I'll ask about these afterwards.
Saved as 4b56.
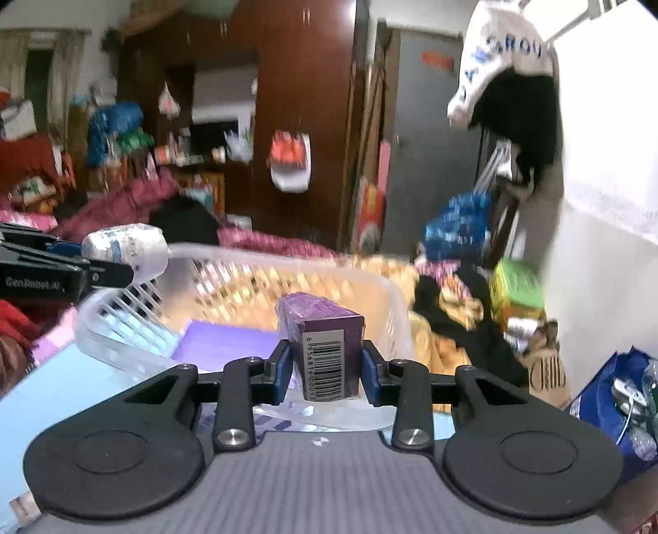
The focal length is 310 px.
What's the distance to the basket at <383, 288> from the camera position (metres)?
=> 0.32
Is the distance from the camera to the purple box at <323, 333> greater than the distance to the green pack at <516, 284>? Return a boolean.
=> False
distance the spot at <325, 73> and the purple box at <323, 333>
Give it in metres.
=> 2.41
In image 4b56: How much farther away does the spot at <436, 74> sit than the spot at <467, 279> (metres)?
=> 0.92
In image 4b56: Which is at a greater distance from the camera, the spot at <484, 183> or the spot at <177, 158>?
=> spot at <177, 158>
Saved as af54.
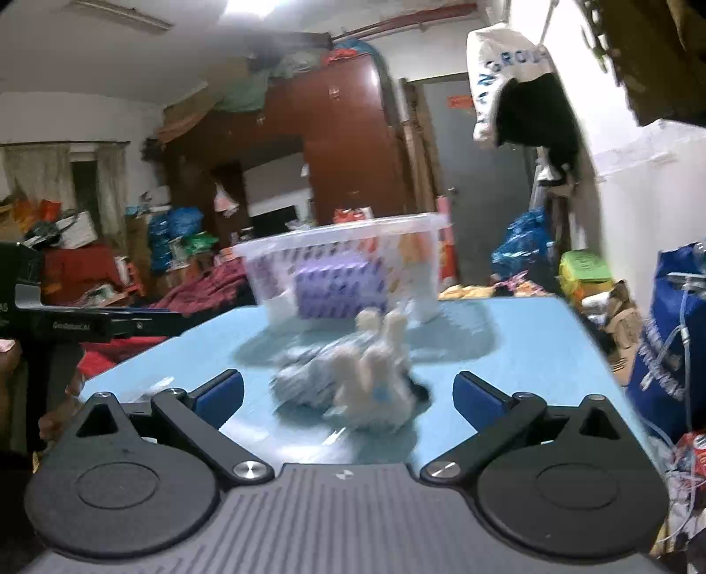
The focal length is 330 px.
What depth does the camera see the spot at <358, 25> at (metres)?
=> 2.48
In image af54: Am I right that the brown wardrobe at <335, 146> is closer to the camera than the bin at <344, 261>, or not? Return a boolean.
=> False
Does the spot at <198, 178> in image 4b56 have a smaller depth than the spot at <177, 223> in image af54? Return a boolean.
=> True
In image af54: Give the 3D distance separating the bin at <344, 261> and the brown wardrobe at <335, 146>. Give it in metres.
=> 2.49
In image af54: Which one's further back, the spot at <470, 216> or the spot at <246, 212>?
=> spot at <246, 212>
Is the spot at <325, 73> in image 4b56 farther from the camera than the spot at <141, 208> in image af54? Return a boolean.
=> False
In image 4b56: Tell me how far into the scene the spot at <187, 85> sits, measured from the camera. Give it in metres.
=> 2.59
